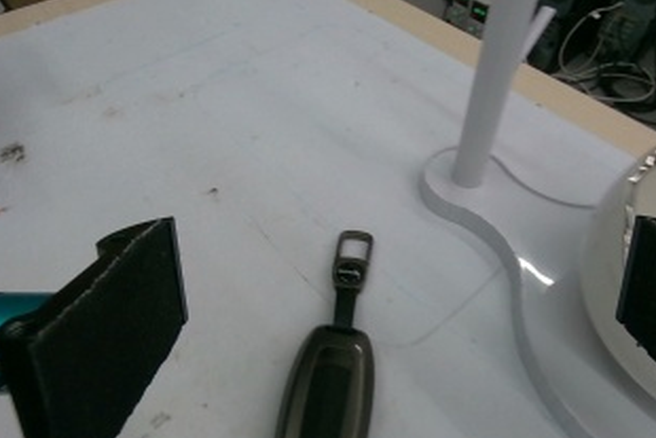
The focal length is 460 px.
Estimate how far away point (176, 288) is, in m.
0.084
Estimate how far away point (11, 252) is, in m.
0.274
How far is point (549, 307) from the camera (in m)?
0.244
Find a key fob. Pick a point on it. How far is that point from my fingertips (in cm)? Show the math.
Where the fingertips would meet: pixel (386, 242), depth ≈ 11.2 cm
Key fob: pixel (324, 398), depth ≈ 20.5 cm
Forward = object depth − fingertip depth = 20.5 − 11.2 = 9.3 cm
Right of the fingertips ≈ -2.0 cm
Down from the fingertips ≈ 7.5 cm
Distance = √(forward² + right² + down²) = √(9.3² + (-2.0)² + 7.5²) = 12.1 cm
